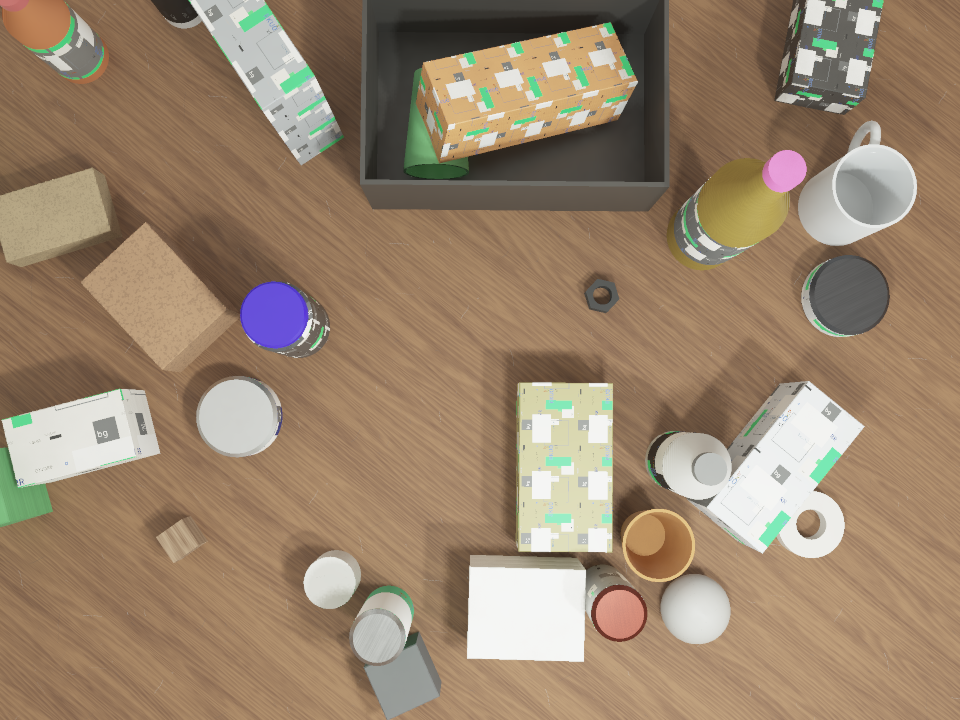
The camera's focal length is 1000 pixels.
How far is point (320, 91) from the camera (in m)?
0.935
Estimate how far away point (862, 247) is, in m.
1.092
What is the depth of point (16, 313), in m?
1.084
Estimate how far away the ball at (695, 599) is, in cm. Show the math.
Physical span ≈ 6.8 cm
Edge pixels: (695, 574), (695, 643)
Span in the image = 643 - 574 = 69 px
Depth = focal length × physical span / span in the image = 1000 × 6.8 / 69 = 98.6 cm
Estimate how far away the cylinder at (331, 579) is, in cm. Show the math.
Physical span ≈ 5.9 cm
Edge pixels: (314, 603), (350, 555)
Span in the image = √((350 - 314)² + (603 - 555)²) = 60 px
Depth = focal length × physical span / span in the image = 1000 × 5.9 / 60 = 98.3 cm
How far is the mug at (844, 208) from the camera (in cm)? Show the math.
Physical span ≈ 12.0 cm
Edge pixels: (815, 238), (899, 154)
Span in the image = √((899 - 815)² + (238 - 154)²) = 119 px
Depth = focal length × physical span / span in the image = 1000 × 12.0 / 119 = 100.8 cm
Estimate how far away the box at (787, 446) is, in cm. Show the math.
Physical span ≈ 16.6 cm
Edge pixels: (722, 528), (828, 397)
Span in the image = √((828 - 722)² + (528 - 397)²) = 169 px
Depth = focal length × physical span / span in the image = 1000 × 16.6 / 169 = 98.2 cm
